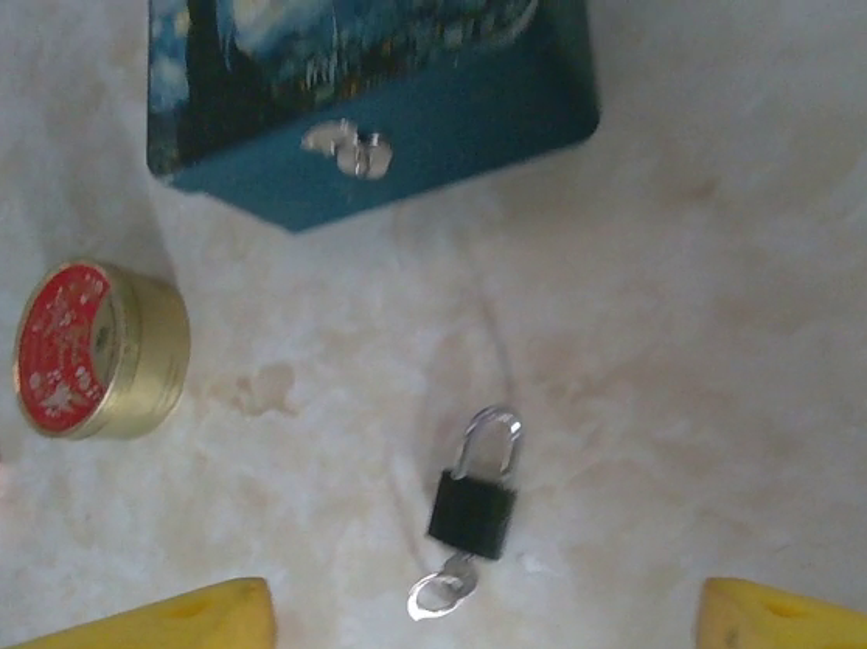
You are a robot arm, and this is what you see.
Fingertips to the padlock located at (473, 505), what's the distance (meters)? No need to be exact.
approx. 0.14 m
